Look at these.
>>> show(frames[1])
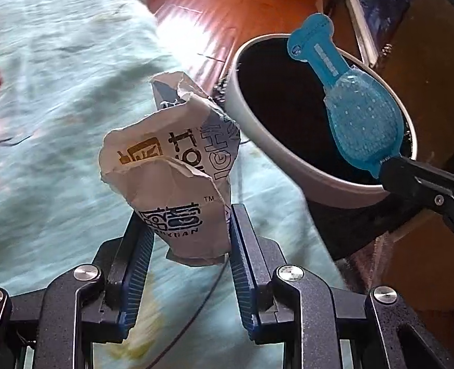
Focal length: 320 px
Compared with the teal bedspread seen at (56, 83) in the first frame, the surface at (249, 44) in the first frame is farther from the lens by 4.2 inches.
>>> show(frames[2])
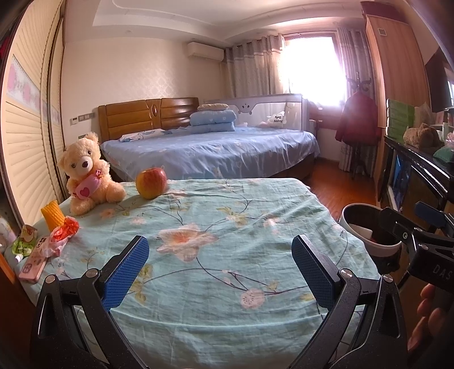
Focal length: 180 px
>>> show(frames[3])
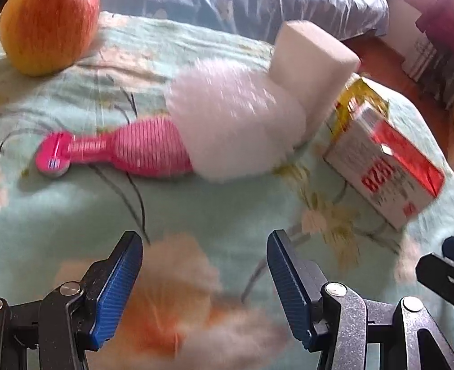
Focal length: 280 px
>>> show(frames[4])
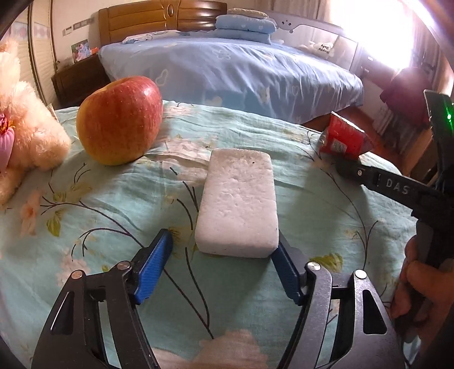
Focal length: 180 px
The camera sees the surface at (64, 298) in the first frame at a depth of 2.7 inches.
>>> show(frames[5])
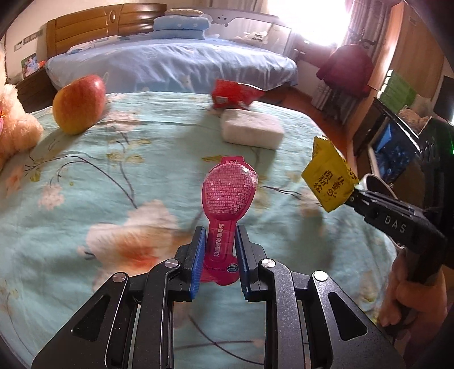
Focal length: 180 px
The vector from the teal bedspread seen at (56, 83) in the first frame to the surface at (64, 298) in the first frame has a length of 6.5 inches.
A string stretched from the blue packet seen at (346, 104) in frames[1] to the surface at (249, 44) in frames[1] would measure 6.3 inches.
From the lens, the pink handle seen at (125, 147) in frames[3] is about 5.9 inches away.
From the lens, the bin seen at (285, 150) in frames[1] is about 8.8 inches away.
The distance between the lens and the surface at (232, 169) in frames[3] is 5.7 inches.
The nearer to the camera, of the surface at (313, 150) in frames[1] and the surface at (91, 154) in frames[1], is the surface at (91, 154) in frames[1].
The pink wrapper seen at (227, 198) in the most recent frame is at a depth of 5.0 inches.
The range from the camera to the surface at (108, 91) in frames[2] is 73.8 inches.
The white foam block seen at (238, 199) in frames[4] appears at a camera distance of 4.2 inches.
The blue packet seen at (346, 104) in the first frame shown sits 6.5 inches from the camera.
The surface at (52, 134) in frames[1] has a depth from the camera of 6.3 inches.
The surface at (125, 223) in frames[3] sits 5.3 inches from the camera.
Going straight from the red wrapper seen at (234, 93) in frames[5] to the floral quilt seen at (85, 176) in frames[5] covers 8.9 inches.
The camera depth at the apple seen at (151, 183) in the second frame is 17.2 inches.
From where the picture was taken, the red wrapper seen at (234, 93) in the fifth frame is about 9.2 inches away.
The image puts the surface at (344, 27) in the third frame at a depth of 34.6 inches.
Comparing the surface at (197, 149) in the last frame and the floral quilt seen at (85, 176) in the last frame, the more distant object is the surface at (197, 149) in the last frame.
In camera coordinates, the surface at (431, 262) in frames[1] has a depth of 15.0 inches.
